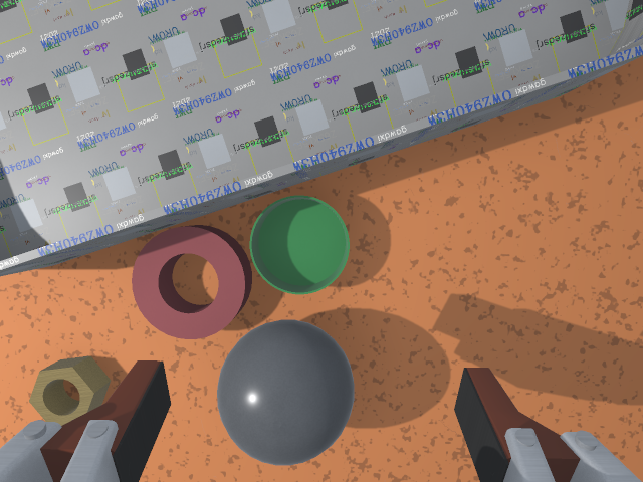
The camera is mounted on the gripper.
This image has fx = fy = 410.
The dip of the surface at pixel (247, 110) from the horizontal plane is 0 deg.
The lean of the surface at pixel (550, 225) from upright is 90 deg.
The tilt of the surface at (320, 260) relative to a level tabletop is 0 deg.
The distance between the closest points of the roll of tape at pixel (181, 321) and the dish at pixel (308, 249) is 0.7 cm.
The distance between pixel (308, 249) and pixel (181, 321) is 7.8 cm.
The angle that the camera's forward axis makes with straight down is 5 deg.
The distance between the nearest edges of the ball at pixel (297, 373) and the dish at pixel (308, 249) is 1.3 cm.
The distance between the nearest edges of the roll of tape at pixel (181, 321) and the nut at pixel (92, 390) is 5.0 cm.
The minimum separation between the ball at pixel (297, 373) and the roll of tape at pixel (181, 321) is 1.1 cm.
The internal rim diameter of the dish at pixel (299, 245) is 4.9 cm.
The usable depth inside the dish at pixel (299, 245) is 1.6 cm.
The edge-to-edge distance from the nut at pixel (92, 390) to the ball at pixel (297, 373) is 7.5 cm.
